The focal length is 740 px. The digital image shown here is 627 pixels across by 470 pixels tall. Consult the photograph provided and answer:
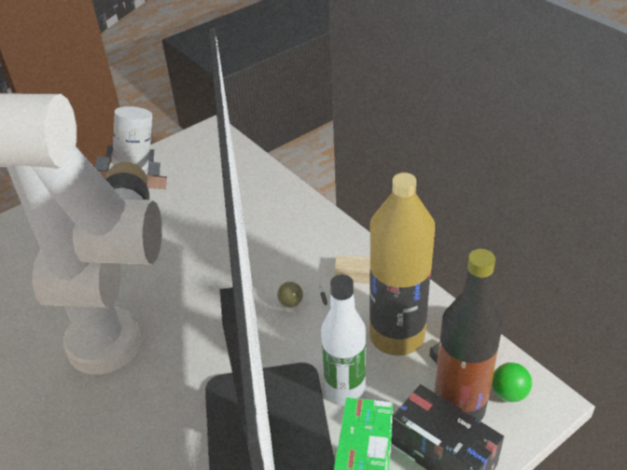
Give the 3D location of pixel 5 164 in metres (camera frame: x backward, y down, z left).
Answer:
(-0.891, -0.084, 0.369)

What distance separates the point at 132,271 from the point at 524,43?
0.79 m

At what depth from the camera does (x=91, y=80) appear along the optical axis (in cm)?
255.0

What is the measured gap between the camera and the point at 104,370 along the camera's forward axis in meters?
1.13

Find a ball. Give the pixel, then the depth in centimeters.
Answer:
[289,294], 119.4 centimeters

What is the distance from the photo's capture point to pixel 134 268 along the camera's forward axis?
1307 mm

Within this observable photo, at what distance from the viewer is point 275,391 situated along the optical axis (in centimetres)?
109.3

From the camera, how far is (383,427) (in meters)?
0.87

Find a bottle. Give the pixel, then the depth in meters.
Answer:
(343, 344), 0.983 meters

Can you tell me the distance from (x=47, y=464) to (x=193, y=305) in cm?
33.3

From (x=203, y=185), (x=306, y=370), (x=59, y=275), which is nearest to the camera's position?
(x=59, y=275)

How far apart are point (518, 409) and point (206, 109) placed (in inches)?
80.97

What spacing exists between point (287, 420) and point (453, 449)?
0.24 meters

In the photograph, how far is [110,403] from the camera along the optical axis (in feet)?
3.62

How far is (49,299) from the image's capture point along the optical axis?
104.5 cm

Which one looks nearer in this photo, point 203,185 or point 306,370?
point 306,370

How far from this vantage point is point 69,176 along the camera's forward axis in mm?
918

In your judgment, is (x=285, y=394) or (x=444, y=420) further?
(x=285, y=394)

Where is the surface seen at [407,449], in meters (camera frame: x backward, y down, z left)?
(-1.005, 0.291, -0.127)
